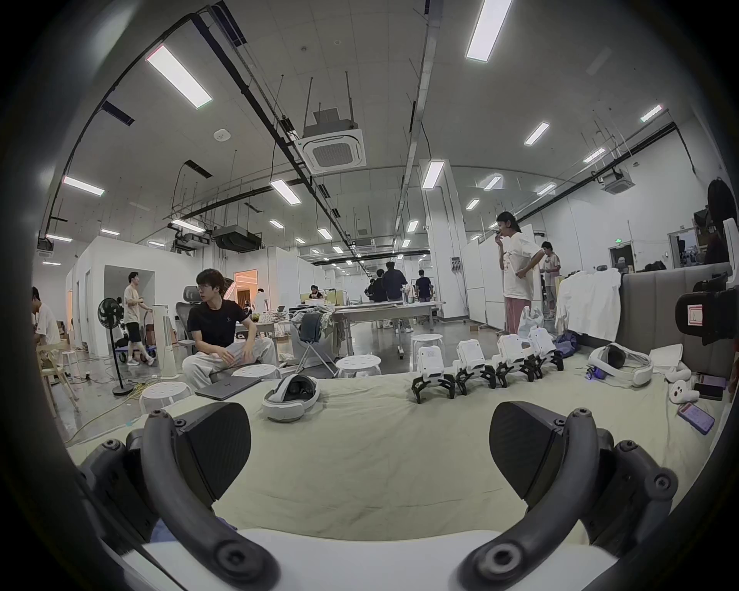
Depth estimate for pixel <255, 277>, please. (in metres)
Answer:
Around 6.835 m
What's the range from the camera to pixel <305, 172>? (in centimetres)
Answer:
Around 455.7 cm
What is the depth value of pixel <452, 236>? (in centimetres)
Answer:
Around 599.0 cm
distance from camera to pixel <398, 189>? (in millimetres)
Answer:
Around 6929 mm
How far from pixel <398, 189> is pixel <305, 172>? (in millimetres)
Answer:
Around 3548 mm
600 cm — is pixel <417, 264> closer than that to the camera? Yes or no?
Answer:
No
